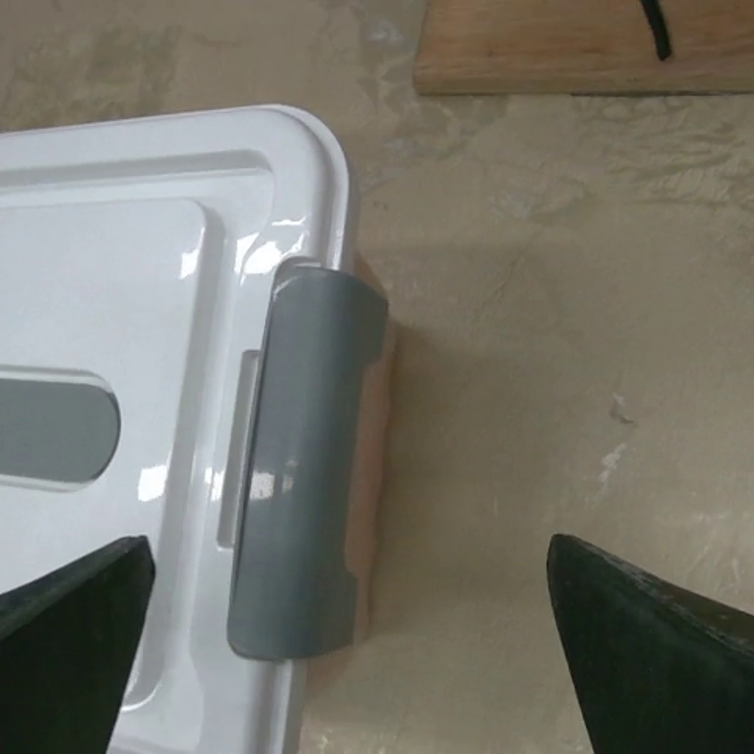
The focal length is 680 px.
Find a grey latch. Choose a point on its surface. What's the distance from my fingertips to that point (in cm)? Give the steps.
Where the fingertips would meet: at (345, 553), depth: about 14.6 cm
Grey latch: at (296, 585), depth: about 17.5 cm
Forward = object depth - fingertip depth = 17.5 - 14.6 = 2.9 cm
Right of the fingertips: about -1.3 cm
Down from the fingertips: about 1.5 cm
Distance = sqrt(forward^2 + right^2 + down^2) = sqrt(2.9^2 + (-1.3)^2 + 1.5^2) = 3.5 cm
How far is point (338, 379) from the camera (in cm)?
18.5
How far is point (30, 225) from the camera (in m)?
0.229
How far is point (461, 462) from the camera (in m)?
0.321
